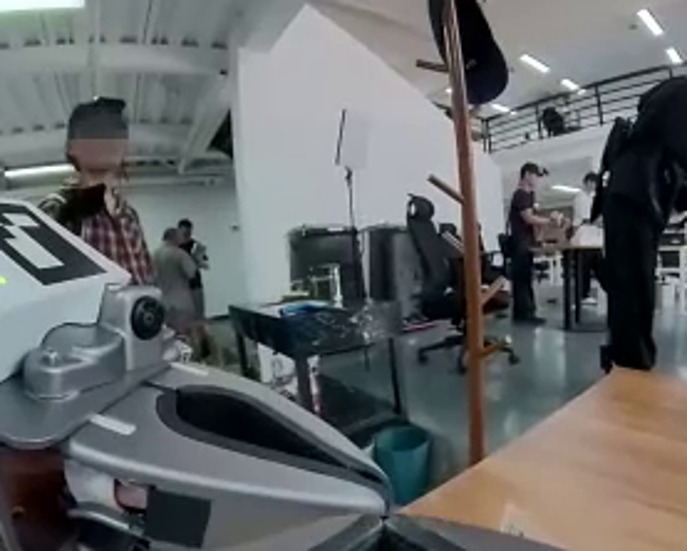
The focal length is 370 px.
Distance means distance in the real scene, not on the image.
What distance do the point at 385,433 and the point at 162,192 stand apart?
457.8cm

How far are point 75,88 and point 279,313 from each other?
3466 mm

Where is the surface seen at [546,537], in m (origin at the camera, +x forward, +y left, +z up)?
(0.270, -0.189, -0.245)

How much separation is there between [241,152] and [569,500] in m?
2.88

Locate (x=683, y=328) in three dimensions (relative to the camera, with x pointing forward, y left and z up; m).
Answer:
(2.400, -2.844, -0.370)

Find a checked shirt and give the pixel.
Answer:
(102, 219)

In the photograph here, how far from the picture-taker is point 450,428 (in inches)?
59.87

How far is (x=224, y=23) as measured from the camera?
8.423ft

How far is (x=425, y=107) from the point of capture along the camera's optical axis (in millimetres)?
4241

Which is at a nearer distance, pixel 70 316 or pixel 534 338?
pixel 70 316

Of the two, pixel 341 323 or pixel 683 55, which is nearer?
pixel 341 323

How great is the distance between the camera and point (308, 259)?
296.7cm

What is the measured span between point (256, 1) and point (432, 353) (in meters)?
2.76

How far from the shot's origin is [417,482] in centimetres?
131.6

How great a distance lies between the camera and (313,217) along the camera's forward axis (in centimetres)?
314.6

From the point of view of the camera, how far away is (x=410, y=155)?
4.02 meters

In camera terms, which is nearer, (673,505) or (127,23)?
(673,505)

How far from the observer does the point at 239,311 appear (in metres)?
1.92
